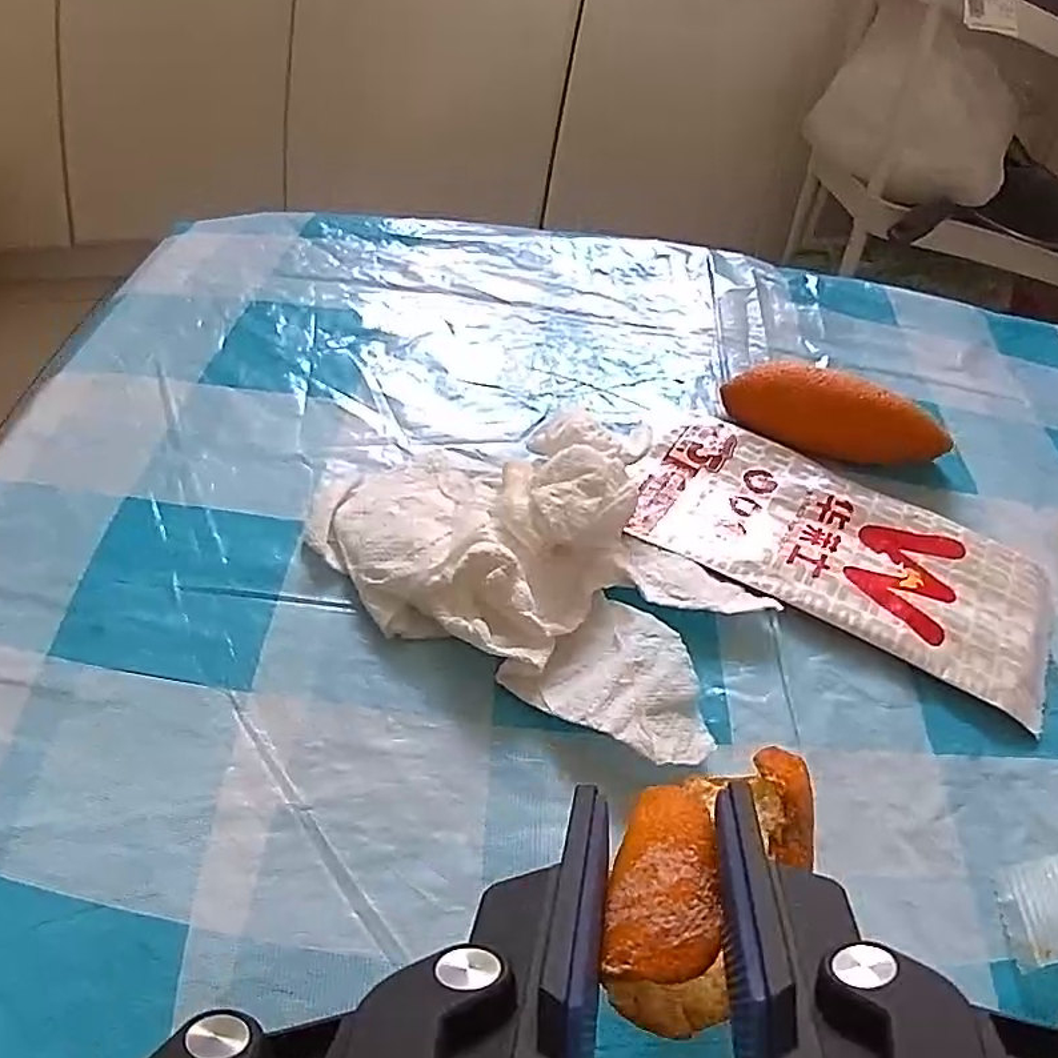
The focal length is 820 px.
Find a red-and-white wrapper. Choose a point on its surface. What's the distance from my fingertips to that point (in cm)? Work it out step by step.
Where the fingertips would meet: at (649, 818), depth ≈ 13.1 cm
Red-and-white wrapper: at (897, 576), depth ≈ 23.8 cm
Ahead = object depth - fingertip depth = 23.8 - 13.1 = 10.7 cm
Right of the fingertips ≈ 7.4 cm
Down from the fingertips ≈ -4.3 cm
Total distance = √(ahead² + right² + down²) = √(10.7² + 7.4² + (-4.3)²) = 13.7 cm
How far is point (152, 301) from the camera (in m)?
0.260
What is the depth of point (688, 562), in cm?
22.3
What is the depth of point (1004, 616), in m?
0.234
